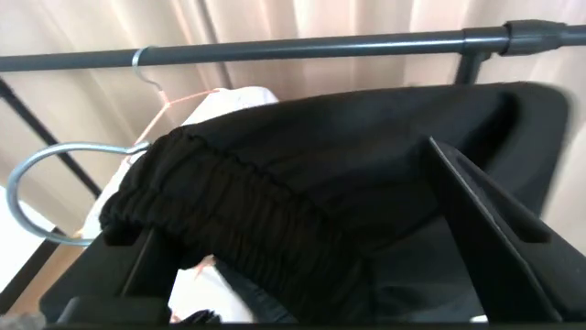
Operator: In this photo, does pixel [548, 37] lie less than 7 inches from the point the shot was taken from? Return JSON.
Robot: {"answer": false}
